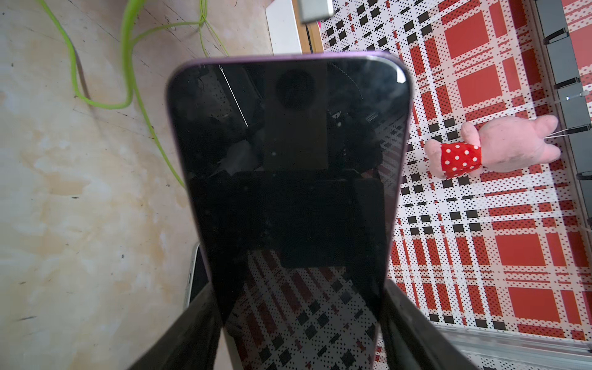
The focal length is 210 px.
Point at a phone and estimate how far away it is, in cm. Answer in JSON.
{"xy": [290, 127], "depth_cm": 6.4}
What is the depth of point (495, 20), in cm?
44.7
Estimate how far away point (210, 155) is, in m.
0.067
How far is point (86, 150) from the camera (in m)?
0.159
